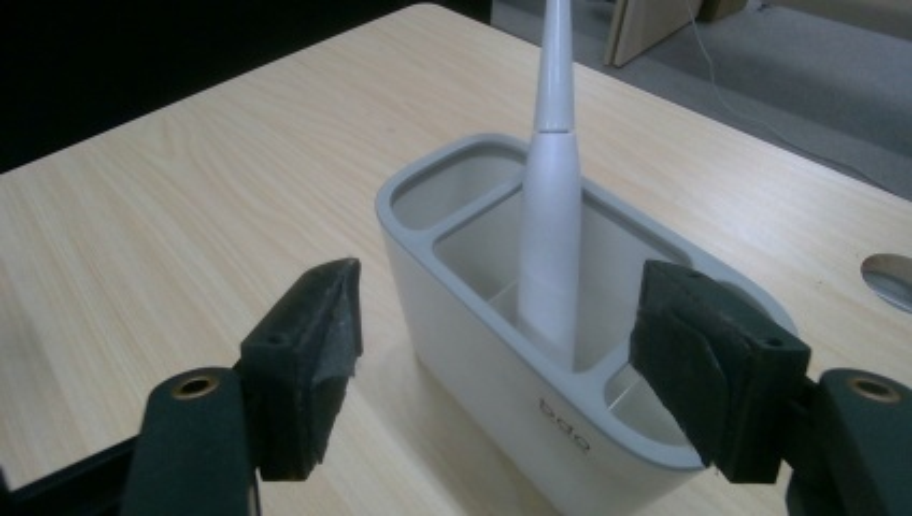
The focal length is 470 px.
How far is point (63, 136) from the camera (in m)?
0.505
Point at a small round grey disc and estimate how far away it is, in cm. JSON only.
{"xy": [891, 280], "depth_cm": 30.5}
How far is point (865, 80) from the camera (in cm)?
155.5
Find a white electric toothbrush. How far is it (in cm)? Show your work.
Location: (551, 216)
Edges: (523, 183), (579, 185)
Apparent size = sqrt((579 - 523)**2 + (185 - 183)**2) = 56 px
True size ~ 2.1 cm
Distance from the camera = focal length * true size / apparent size = 470 * 2.1 / 56 = 17.6 cm
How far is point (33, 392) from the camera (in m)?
0.259
